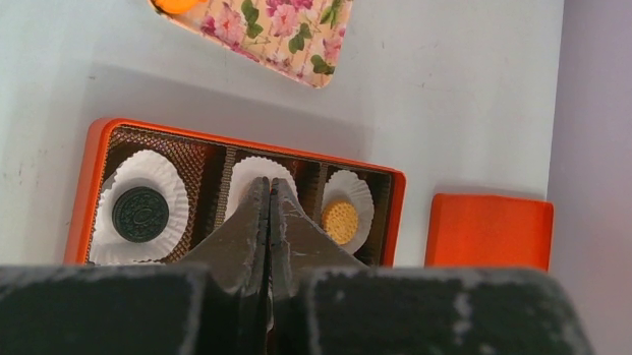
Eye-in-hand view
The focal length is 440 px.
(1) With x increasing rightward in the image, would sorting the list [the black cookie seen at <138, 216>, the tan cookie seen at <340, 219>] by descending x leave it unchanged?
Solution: no
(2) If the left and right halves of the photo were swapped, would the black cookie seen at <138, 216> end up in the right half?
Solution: yes
